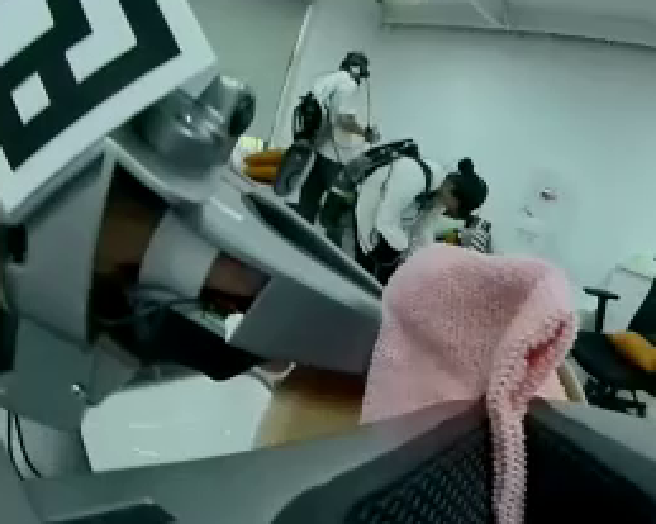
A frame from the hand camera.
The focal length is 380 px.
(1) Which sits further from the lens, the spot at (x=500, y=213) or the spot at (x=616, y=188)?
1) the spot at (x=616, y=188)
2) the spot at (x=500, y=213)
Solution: 2)
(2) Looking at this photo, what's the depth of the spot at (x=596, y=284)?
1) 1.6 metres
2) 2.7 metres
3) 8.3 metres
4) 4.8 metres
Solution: 2)
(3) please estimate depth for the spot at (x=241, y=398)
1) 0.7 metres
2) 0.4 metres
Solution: 1)
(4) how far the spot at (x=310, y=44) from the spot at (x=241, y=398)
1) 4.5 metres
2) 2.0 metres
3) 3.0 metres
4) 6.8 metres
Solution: 1)
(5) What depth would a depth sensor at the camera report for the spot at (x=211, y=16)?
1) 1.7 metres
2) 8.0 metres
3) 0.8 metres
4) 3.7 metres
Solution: 4)
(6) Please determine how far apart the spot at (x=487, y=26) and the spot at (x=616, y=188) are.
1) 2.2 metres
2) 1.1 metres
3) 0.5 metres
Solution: 1)
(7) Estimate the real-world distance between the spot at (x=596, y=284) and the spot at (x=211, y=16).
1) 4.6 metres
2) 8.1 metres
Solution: 1)
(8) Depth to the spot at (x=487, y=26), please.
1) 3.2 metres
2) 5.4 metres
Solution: 1)
